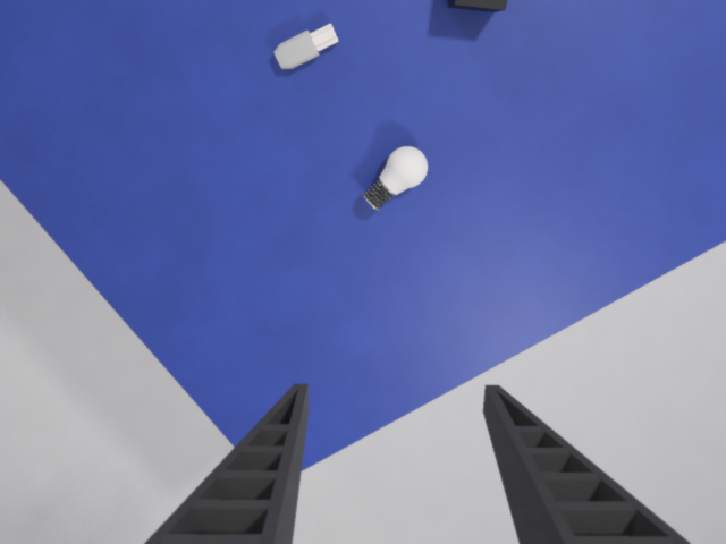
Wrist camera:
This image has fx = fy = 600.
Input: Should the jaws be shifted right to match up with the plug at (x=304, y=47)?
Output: nope
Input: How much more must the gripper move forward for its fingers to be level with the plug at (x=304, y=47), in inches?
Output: 10.5 in
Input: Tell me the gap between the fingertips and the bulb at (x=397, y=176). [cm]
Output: 25.8 cm
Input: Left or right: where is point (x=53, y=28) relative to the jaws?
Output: left
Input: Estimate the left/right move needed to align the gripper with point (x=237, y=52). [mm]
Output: 91 mm left
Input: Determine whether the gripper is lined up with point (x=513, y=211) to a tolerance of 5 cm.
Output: nope
